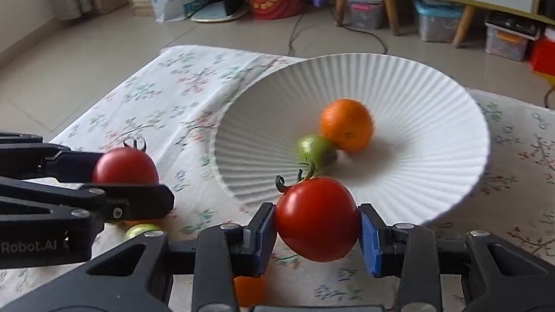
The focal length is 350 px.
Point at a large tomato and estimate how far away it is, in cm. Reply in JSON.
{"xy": [318, 221], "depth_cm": 12.5}
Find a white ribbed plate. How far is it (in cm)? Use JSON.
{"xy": [425, 154], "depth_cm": 25.7}
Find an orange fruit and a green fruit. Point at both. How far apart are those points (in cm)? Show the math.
Orange fruit: at (346, 123), depth ≈ 26.6 cm
Green fruit: at (315, 148), depth ≈ 25.9 cm
Gap in the image plane ≈ 3.0 cm
Depth gap = 26.6 − 25.9 = 0.7 cm
Straight-line distance = √(gap in the image plane² + depth gap²) = √(3.0² + 0.7²) = 3.1 cm
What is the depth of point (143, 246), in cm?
8.0
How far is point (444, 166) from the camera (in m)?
0.231
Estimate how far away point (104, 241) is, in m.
0.235
